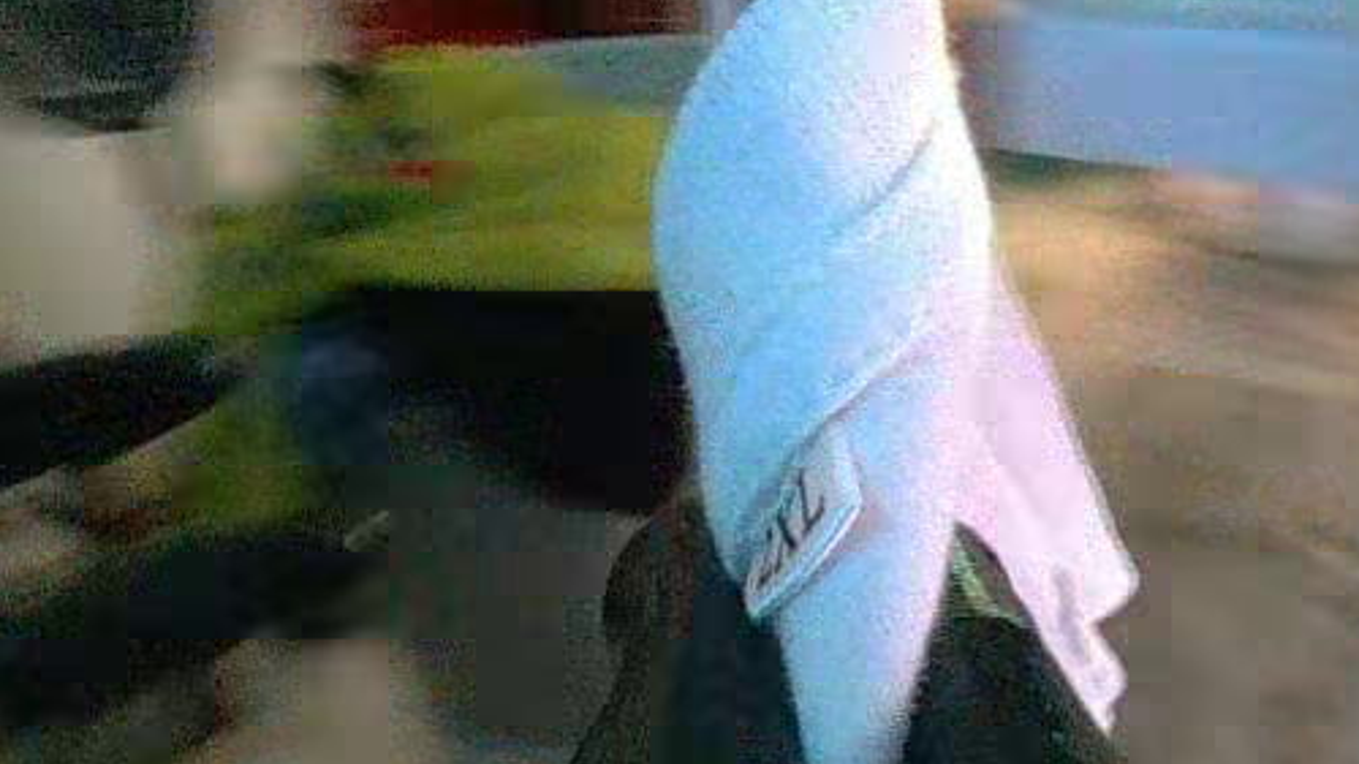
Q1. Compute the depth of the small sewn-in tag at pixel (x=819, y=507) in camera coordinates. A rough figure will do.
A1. Approx. 7 cm

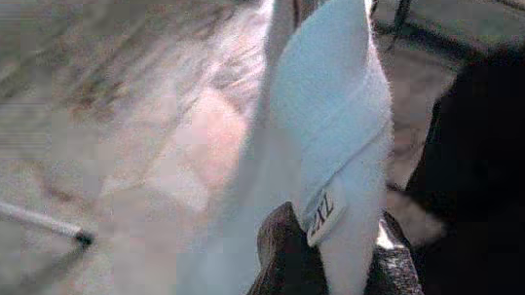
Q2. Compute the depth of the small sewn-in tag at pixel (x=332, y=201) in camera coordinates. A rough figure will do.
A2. Approx. 6 cm

